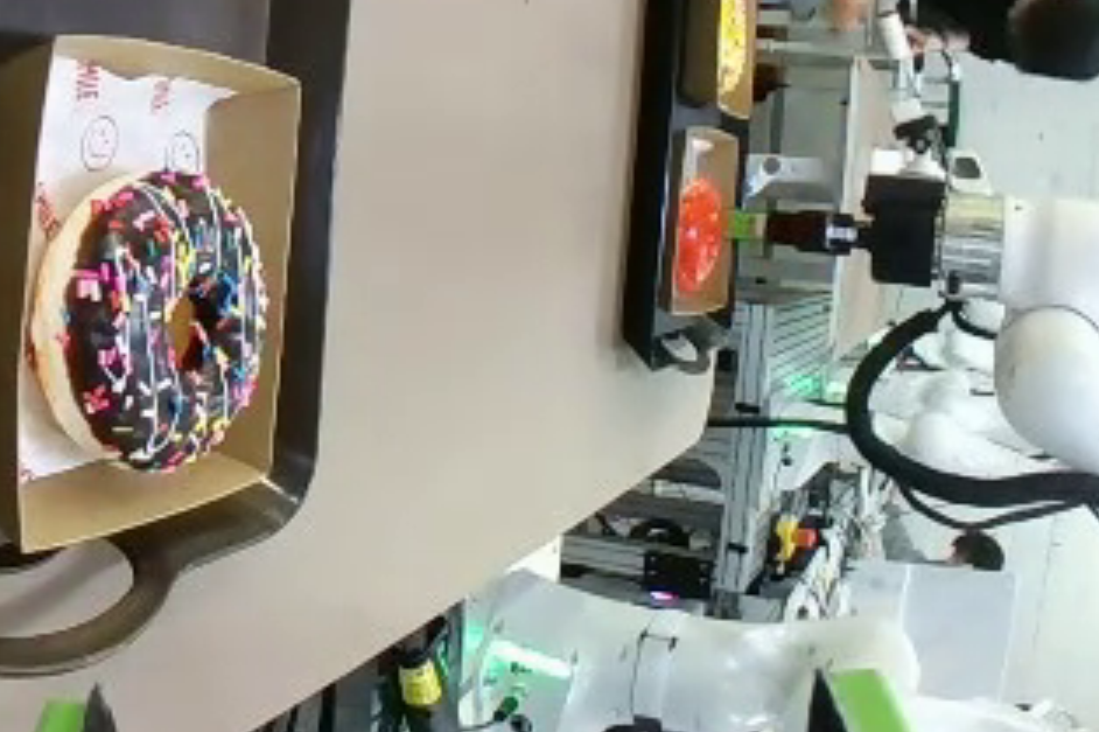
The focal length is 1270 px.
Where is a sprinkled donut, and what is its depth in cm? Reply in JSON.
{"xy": [152, 246], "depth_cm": 36.8}
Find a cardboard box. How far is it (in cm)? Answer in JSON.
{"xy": [82, 502], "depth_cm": 37.5}
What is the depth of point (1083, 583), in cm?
383.0
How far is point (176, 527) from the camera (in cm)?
43.7
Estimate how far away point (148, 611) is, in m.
0.391
